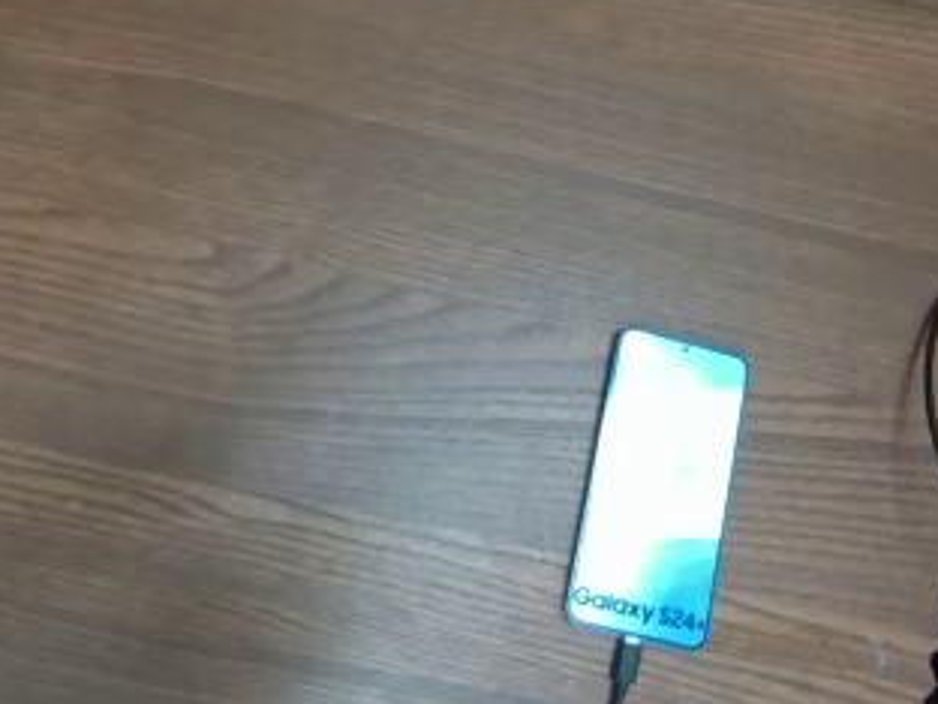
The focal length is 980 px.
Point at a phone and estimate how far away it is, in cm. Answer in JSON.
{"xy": [647, 552], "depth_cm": 50.4}
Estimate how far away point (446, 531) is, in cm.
49.9
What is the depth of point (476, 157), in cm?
54.8
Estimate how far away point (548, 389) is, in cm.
52.3
